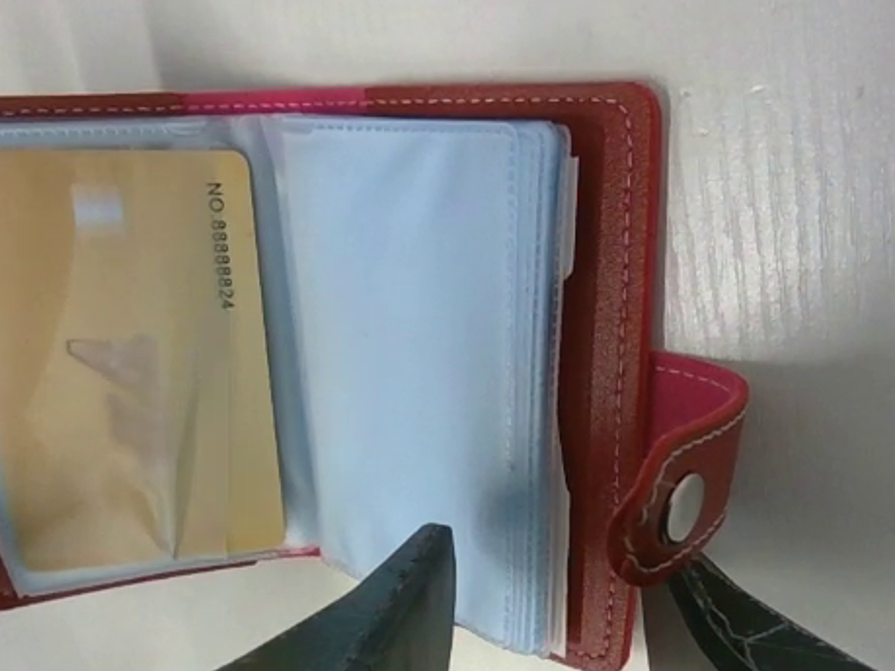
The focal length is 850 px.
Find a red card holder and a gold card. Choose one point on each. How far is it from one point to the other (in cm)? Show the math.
Red card holder: pixel (654, 402), depth ≈ 13.9 cm
Gold card: pixel (96, 236), depth ≈ 14.9 cm
Gap in the image plane ≈ 10.3 cm
Depth gap = 14.9 - 13.9 = 1.0 cm
Total distance = √(gap in the image plane² + depth gap²) = √(10.3² + 1.0²) = 10.3 cm
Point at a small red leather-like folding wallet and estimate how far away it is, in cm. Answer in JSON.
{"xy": [275, 303], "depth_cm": 16.5}
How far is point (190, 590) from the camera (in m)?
0.253
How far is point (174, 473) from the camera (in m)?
0.169
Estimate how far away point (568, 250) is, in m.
0.133
